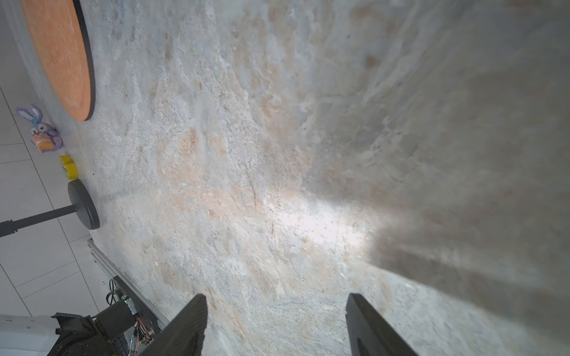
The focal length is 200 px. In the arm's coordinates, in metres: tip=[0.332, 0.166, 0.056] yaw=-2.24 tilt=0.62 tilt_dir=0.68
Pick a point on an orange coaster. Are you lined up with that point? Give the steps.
Orange coaster: at (54, 17)
Where the gripper would land if it went straight down: (317, 250)
Gap right in the picture ≈ -0.356 m
Gap up in the picture ≈ 0.179 m
Picture right, in the arm's axes = (cos(yaw), sin(yaw)) = (cos(-2.24), sin(-2.24)) = (-0.620, -0.784)
Picture up, in the arm's axes = (-sin(yaw), cos(yaw)) = (0.784, -0.620)
Move = gap right · picture right + gap up · picture up = -0.356 · (-0.620, -0.784) + 0.179 · (0.784, -0.620) = (0.361, 0.168) m
Target = tip + move = (0.332, 0.166) + (0.361, 0.168) = (0.693, 0.334) m
Distance to move = √(0.361² + 0.168²) = 0.398 m
Lined up (within 0.02 m)? 0.398 ≥ 0.02, so no
